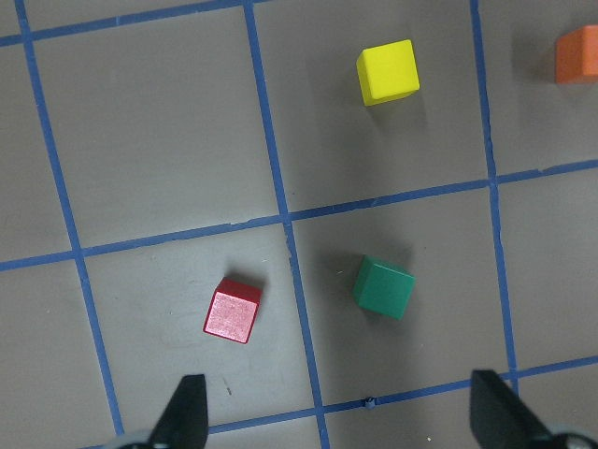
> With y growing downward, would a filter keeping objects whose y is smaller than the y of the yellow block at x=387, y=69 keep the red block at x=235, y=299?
no
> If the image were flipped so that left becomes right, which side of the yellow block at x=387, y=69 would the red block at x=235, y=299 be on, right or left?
right
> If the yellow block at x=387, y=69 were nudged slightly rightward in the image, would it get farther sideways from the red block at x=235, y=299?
yes
